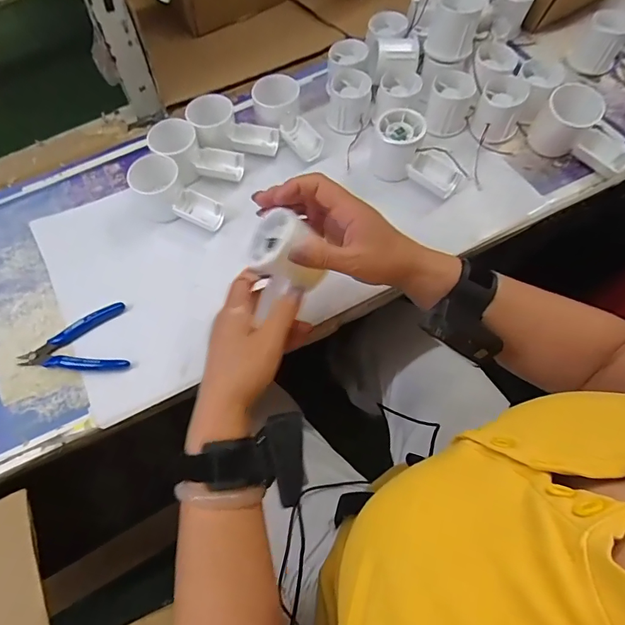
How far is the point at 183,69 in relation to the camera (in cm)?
72.6

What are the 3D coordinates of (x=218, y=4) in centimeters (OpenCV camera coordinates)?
(-14.9, -46.8, 69.1)

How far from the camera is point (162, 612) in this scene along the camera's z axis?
0.339 metres

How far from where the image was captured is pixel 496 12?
624 millimetres

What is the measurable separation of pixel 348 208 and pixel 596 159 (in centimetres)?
36.3

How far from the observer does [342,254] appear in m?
0.357

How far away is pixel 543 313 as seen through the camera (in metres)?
0.411

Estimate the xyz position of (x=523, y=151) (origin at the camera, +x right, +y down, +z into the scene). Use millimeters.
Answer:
(254, -194, 573)

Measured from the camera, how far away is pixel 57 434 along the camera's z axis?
39.8cm

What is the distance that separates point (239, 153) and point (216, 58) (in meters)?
0.308

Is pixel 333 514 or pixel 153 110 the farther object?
pixel 153 110

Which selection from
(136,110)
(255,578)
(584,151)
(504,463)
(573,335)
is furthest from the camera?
(136,110)

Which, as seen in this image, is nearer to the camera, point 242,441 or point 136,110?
point 242,441

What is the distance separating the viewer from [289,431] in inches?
13.06

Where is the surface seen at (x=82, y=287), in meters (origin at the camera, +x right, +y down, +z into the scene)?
(-0.272, -0.029, 0.483)

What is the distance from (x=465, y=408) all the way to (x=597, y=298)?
0.466 metres

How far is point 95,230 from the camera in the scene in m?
0.520

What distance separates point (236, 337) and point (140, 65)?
1.467 ft

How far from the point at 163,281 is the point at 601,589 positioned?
18.11 inches

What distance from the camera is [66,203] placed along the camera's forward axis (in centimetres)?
53.8

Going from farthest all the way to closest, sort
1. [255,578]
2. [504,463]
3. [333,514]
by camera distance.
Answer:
[333,514]
[255,578]
[504,463]

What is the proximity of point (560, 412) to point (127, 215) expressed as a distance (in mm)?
498

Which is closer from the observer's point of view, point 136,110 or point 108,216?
point 108,216
